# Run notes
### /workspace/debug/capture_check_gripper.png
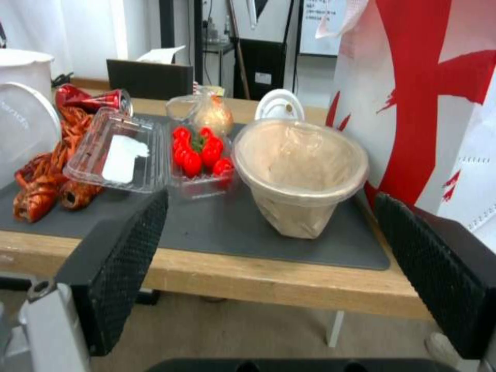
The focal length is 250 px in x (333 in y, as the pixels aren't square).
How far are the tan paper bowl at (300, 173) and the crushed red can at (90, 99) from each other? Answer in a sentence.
The crushed red can at (90, 99) lies at a distance from the tan paper bowl at (300, 173) of about 0.454 metres.
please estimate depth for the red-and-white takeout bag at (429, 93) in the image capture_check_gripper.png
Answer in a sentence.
The red-and-white takeout bag at (429, 93) in the image capture_check_gripper.png has a depth from the camera of 0.221 metres.
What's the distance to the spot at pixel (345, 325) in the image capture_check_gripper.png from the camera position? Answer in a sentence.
Looking through the camera, the spot at pixel (345, 325) in the image capture_check_gripper.png is about 1.162 metres away.
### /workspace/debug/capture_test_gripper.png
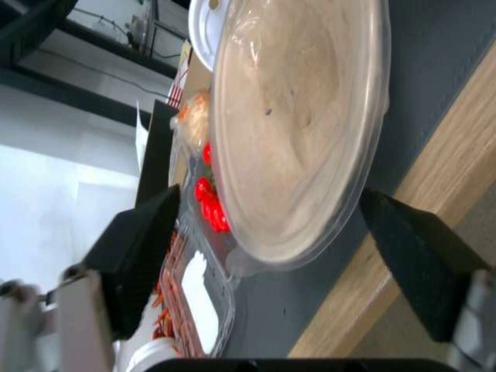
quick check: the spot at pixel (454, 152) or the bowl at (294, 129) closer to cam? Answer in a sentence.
Of the spot at pixel (454, 152) and the bowl at (294, 129), the one in front from the camera's view is the spot at pixel (454, 152).
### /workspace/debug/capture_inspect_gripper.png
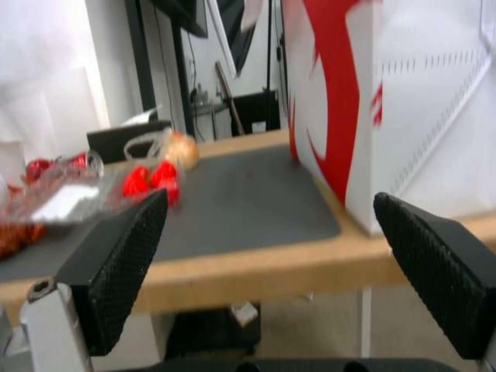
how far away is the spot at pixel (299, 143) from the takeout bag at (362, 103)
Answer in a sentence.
In the real scene, the takeout bag at (362, 103) and the spot at pixel (299, 143) are separated by 0.171 metres, point to point.
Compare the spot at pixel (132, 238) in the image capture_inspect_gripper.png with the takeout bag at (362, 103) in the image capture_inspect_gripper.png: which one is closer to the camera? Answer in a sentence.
Measured from the camera, the closer of the spot at pixel (132, 238) in the image capture_inspect_gripper.png and the takeout bag at (362, 103) in the image capture_inspect_gripper.png is the spot at pixel (132, 238) in the image capture_inspect_gripper.png.
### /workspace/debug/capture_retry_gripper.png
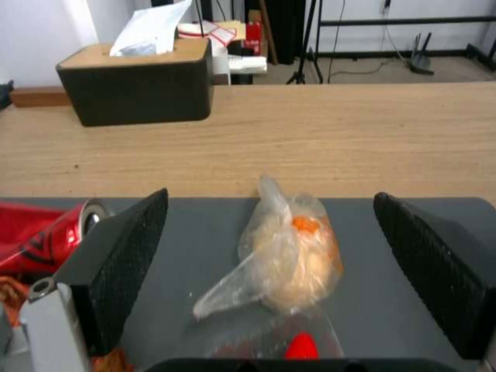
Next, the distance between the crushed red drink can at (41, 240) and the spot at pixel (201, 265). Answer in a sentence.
Measured point to point, the crushed red drink can at (41, 240) and the spot at pixel (201, 265) are 0.145 metres apart.
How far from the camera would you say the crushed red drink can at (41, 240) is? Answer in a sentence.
The range from the camera to the crushed red drink can at (41, 240) is 0.225 metres.
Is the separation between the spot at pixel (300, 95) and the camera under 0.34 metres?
No
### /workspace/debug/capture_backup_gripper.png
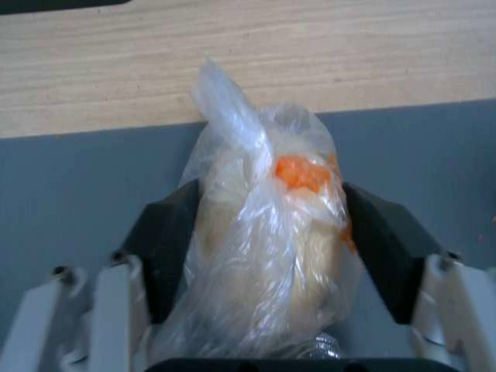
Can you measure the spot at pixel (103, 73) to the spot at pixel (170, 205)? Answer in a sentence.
A string stretched from the spot at pixel (103, 73) to the spot at pixel (170, 205) would measure 0.176 metres.
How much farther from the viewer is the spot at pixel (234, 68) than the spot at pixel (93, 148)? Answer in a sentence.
The additional distance from the camera to the spot at pixel (234, 68), beyond the spot at pixel (93, 148), is 0.041 metres.
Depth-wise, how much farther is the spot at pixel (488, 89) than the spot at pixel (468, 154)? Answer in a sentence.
In this image, the spot at pixel (488, 89) is behind the spot at pixel (468, 154) by roughly 0.030 metres.
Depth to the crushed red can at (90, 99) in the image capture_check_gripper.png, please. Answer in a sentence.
The crushed red can at (90, 99) in the image capture_check_gripper.png lies at roughly 0.516 metres from the camera.
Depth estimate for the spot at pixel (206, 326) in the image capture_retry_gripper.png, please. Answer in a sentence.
Relative to the camera, the spot at pixel (206, 326) in the image capture_retry_gripper.png sits at a depth of 0.222 metres.
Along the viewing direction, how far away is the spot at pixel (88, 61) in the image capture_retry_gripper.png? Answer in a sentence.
The spot at pixel (88, 61) in the image capture_retry_gripper.png lies at roughly 0.394 metres from the camera.
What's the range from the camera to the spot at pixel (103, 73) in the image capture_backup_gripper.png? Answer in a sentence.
The camera depth at the spot at pixel (103, 73) in the image capture_backup_gripper.png is 0.218 metres.
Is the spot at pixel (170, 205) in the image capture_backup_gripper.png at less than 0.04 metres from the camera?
No
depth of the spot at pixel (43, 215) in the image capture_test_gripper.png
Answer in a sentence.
From where the picture was taken, the spot at pixel (43, 215) in the image capture_test_gripper.png is about 0.778 metres away.
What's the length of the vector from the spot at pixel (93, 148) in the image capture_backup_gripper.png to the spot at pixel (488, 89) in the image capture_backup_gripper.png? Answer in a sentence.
The estimated distance from the spot at pixel (488, 89) in the image capture_backup_gripper.png to the spot at pixel (93, 148) in the image capture_backup_gripper.png is 0.310 metres.
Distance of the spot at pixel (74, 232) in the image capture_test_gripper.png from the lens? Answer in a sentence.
The spot at pixel (74, 232) in the image capture_test_gripper.png has a depth from the camera of 0.842 metres.
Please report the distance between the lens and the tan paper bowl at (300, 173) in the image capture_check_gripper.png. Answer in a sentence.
The range from the camera to the tan paper bowl at (300, 173) in the image capture_check_gripper.png is 0.337 metres.
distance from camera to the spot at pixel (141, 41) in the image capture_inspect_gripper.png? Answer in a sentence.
The spot at pixel (141, 41) in the image capture_inspect_gripper.png appears at a camera distance of 0.922 metres.
